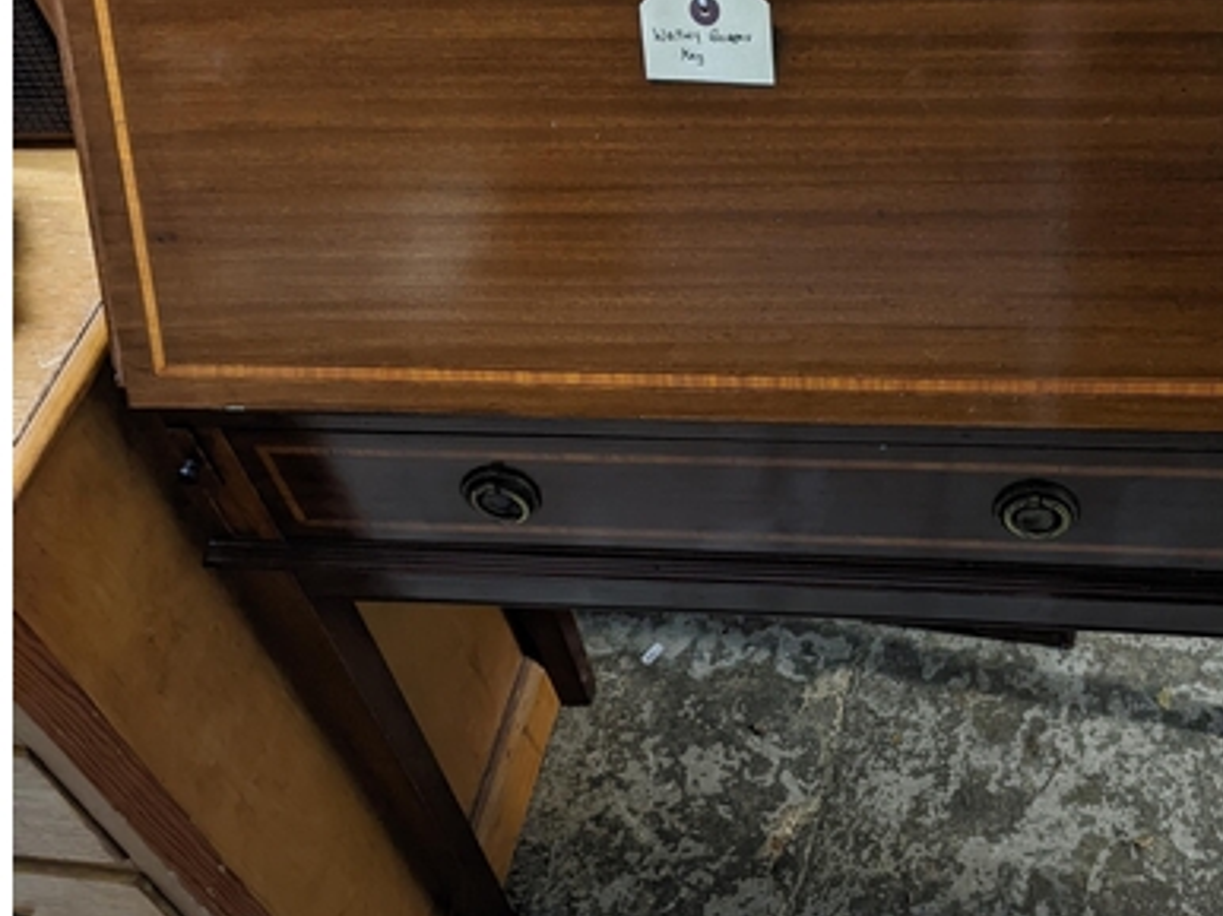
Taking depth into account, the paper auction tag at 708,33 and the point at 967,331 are 0.2 m apart.
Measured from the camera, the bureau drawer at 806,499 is 1.4 m away.
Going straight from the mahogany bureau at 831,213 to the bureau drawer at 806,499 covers 0.2 m.
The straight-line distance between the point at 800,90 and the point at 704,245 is 0.1 m.
